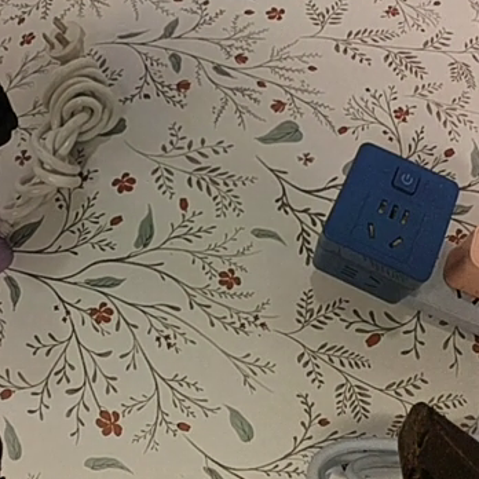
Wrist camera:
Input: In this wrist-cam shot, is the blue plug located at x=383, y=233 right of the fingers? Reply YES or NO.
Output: YES.
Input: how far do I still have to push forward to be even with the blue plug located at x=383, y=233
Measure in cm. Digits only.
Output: 12.5
